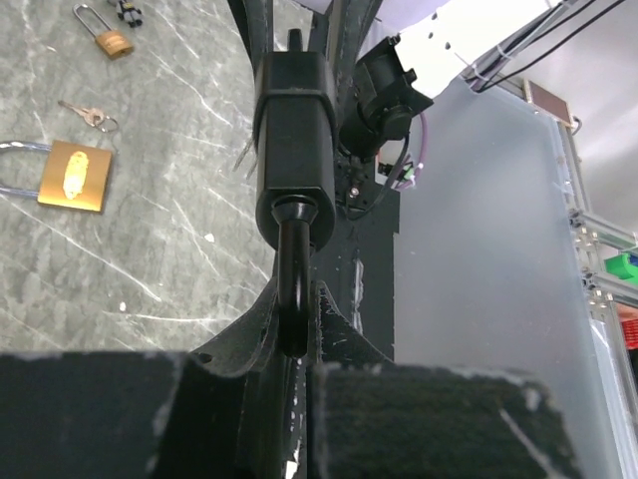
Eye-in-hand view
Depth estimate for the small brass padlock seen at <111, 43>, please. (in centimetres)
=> 43.1 centimetres.
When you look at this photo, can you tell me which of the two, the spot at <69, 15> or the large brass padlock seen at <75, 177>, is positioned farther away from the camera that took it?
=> The spot at <69, 15>.
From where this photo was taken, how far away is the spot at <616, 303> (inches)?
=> 26.6 inches.
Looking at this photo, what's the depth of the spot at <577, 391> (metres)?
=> 0.556 metres.
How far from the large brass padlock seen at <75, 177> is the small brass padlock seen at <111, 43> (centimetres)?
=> 17.7 centimetres.
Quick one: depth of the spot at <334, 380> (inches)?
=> 1.3 inches.
